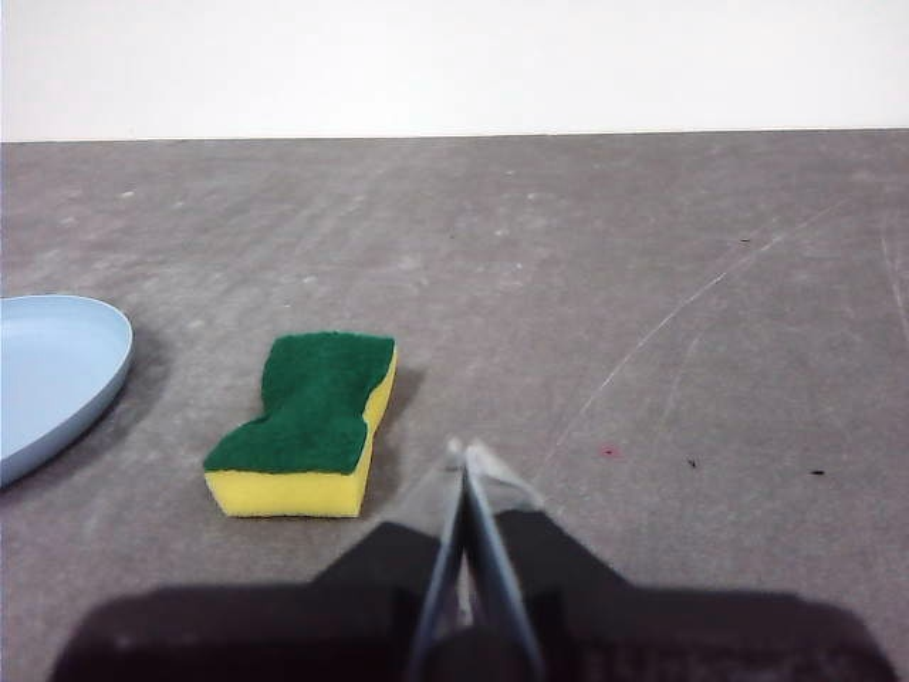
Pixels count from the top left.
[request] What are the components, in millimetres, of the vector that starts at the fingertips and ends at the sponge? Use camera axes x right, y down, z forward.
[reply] [-69, 25, 133]
